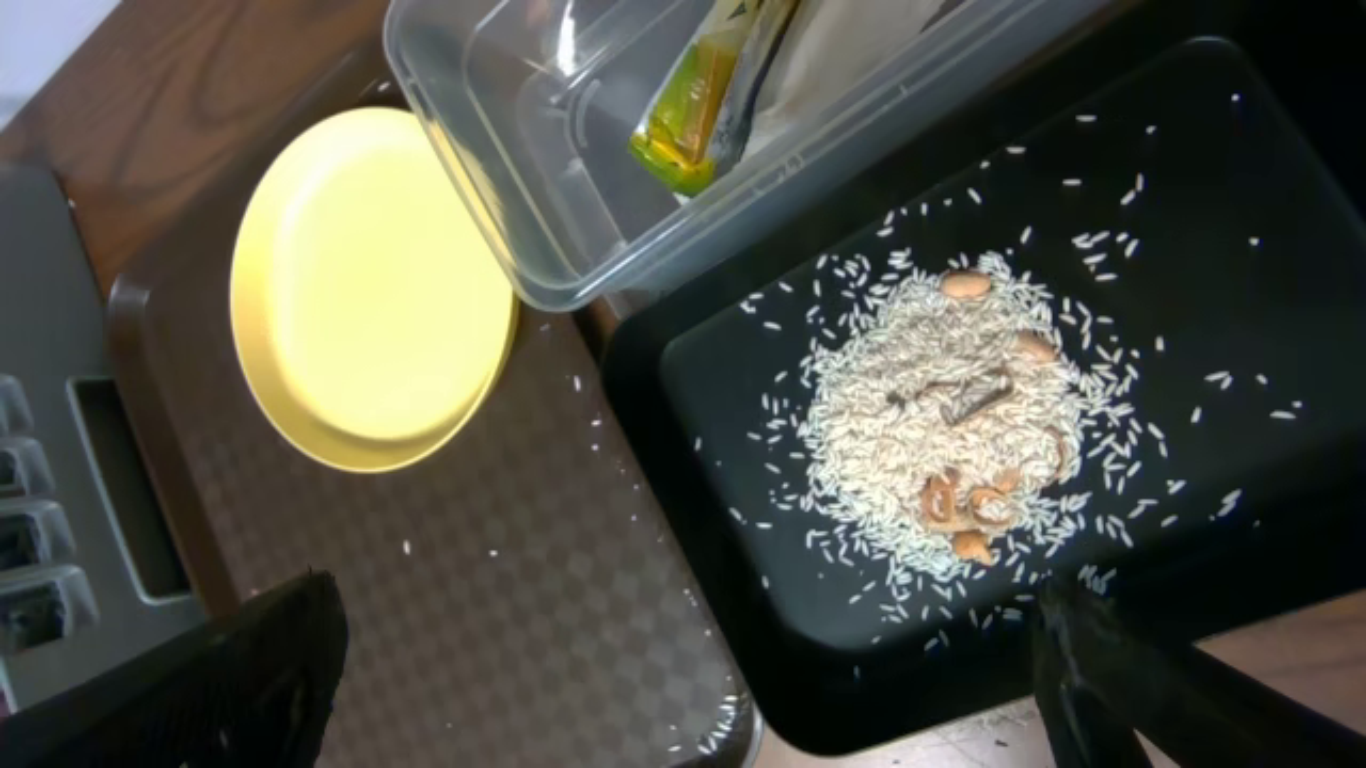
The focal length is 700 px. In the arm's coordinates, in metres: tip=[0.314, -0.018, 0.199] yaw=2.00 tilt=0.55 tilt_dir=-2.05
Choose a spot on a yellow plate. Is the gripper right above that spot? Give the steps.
Yellow plate: at (372, 291)
Going straight down, the gripper lands at: (852, 464)
Offset right in the image ≈ -0.252 m
Offset up in the image ≈ 0.080 m
Image right, in the arm's axes = (cos(yaw), sin(yaw)) = (cos(2.00), sin(2.00)) = (-0.416, 0.909)
Image up, in the arm's axes = (-sin(yaw), cos(yaw)) = (-0.909, -0.416)
Move = offset right × image right + offset up × image up = -0.252 × (-0.416, 0.909) + 0.080 × (-0.909, -0.416) = (0.032, -0.262) m
Goal = tip + move = (0.314, -0.018) + (0.032, -0.262) = (0.346, -0.280) m
Distance to move = √(0.032² + (-0.262)²) = 0.264 m
Lined up (within 0.02 m)? 0.264 ≥ 0.02, so no
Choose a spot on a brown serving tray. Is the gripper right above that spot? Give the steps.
Brown serving tray: at (538, 658)
Going straight down, the gripper lands at: (852, 464)
Offset right in the image ≈ -0.151 m
Offset up in the image ≈ -0.105 m
Image right, in the arm's axes = (cos(yaw), sin(yaw)) = (cos(2.00), sin(2.00)) = (-0.416, 0.909)
Image up, in the arm's axes = (-sin(yaw), cos(yaw)) = (-0.909, -0.416)
Move = offset right × image right + offset up × image up = -0.151 × (-0.416, 0.909) + (-0.105) × (-0.909, -0.416) = (0.158, -0.094) m
Goal = tip + move = (0.314, -0.018) + (0.158, -0.094) = (0.472, -0.112) m
Distance to move = √(0.158² + (-0.094)²) = 0.184 m
Lined up (within 0.02 m)? 0.184 ≥ 0.02, so no
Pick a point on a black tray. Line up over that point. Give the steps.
Black tray: at (1221, 572)
Going straight down, the gripper lands at: (852, 464)
Offset right in the image ≈ 0.125 m
Offset up in the image ≈ -0.030 m
Image right, in the arm's axes = (cos(yaw), sin(yaw)) = (cos(2.00), sin(2.00)) = (-0.416, 0.909)
Image up, in the arm's axes = (-sin(yaw), cos(yaw)) = (-0.909, -0.416)
Move = offset right × image right + offset up × image up = 0.125 × (-0.416, 0.909) + (-0.030) × (-0.909, -0.416) = (-0.025, 0.126) m
Goal = tip + move = (0.314, -0.018) + (-0.025, 0.126) = (0.289, 0.108) m
Distance to move = √((-0.025)² + 0.126²) = 0.128 m
Lined up to begin with (within 0.02 m)? 0.128 ≥ 0.02, so no
